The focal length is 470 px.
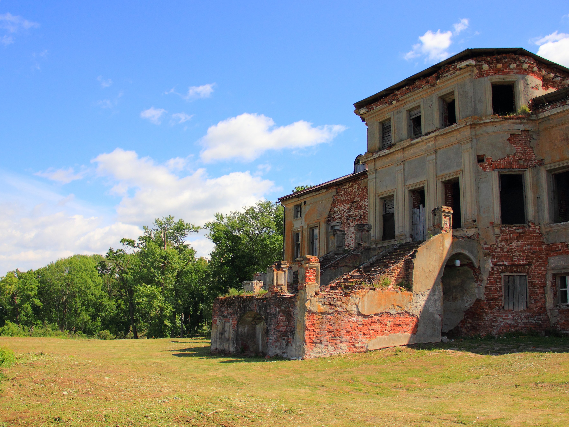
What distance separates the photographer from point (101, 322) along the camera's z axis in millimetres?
52714

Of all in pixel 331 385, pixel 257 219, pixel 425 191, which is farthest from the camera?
pixel 257 219

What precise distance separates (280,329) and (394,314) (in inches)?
153

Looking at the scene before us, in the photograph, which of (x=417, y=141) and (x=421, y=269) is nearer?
(x=421, y=269)

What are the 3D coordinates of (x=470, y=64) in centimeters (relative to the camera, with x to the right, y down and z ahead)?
(765, -612, 1926)

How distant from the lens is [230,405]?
325 inches

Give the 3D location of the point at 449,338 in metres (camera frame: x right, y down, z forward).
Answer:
(6.21, 4.72, 17.68)

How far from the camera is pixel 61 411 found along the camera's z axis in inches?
320

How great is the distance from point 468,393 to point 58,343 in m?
24.2

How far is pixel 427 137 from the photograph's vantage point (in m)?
20.8

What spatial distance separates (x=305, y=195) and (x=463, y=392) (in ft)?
73.6

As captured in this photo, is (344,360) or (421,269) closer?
(344,360)

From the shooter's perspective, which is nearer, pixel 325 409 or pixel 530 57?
pixel 325 409

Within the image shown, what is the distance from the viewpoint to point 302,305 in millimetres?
14439

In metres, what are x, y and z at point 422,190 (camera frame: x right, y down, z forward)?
(6.62, -1.08, 22.40)

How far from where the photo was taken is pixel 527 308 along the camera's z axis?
1749cm

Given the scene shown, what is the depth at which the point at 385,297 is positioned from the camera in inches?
615

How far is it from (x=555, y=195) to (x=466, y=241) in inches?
160

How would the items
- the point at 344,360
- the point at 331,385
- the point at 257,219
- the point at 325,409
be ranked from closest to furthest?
the point at 325,409, the point at 331,385, the point at 344,360, the point at 257,219

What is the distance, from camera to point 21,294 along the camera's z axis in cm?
4981

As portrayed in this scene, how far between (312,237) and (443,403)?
72.5ft

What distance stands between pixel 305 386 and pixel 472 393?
3.56m

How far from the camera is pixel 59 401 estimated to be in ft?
29.3
